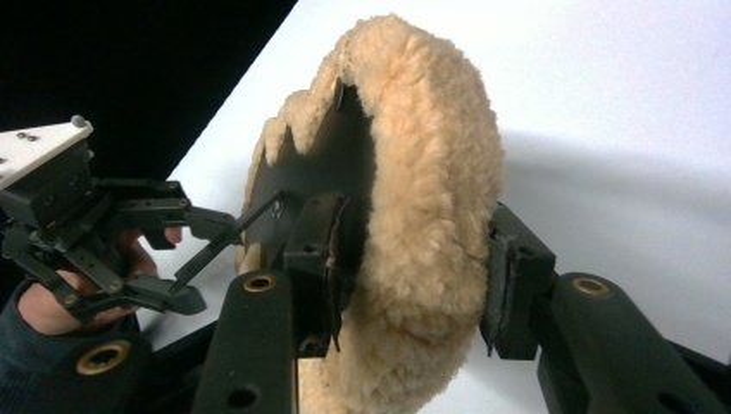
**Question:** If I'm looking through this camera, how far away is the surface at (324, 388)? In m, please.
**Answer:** 0.102 m

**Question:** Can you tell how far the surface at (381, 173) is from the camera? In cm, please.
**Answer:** 8.8 cm

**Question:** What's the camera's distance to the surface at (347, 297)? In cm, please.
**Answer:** 9.3 cm

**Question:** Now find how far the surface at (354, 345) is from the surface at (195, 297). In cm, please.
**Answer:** 15.5 cm

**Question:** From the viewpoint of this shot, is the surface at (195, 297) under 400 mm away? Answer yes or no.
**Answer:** yes

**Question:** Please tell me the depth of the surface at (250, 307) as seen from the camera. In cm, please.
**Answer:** 6.4 cm

